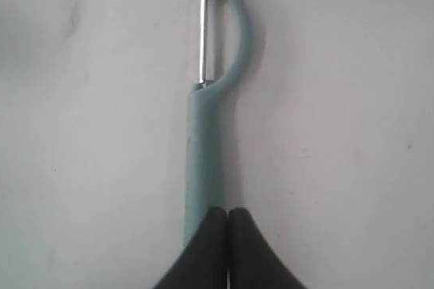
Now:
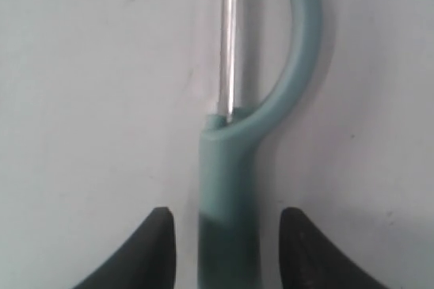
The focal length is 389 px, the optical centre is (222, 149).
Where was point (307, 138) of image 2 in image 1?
[252, 101]
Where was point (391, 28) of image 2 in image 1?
[297, 39]
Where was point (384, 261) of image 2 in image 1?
[299, 178]
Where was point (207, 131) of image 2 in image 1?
[191, 92]
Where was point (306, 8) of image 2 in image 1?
[249, 28]
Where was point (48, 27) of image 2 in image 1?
[120, 41]
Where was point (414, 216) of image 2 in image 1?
[316, 149]
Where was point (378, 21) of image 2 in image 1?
[290, 35]
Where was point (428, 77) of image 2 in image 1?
[320, 66]
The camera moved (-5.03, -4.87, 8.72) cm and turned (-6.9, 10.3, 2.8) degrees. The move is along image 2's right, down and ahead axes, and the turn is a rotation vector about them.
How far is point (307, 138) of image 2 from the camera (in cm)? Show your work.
Match in image 1: (252, 101)
Lens distortion: small
With the camera's turn undone = (252, 101) rotated by (6.9, -10.3, -2.8) degrees = (178, 52)
Parallax in x = 178 - 307 = -129 px
Pixels from centre = 178 - 222 = -44 px
Depth = (focal length * move right - pixels from centre * move ahead) / parallax = (389 * (-5.03) - (-44) * 8.72) / (-129) = (-1956.67 - (-383.68)) / (-129) = -1572.99 / (-129) = 12.2 cm
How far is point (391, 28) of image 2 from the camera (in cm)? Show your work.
Match in image 1: (297, 39)
Lens distortion: small
With the camera's turn undone = (297, 39) rotated by (6.9, -10.3, -2.8) degrees = (221, -13)
Parallax in x = 221 - 391 = -170 px
Pixels from centre = 221 - 222 = -1 px
Depth = (focal length * move right - pixels from centre * move ahead) / parallax = (389 * (-5.03) - (-1) * 8.72) / (-170) = (-1956.67 - (-8.72)) / (-170) = -1947.95 / (-170) = 11.5 cm
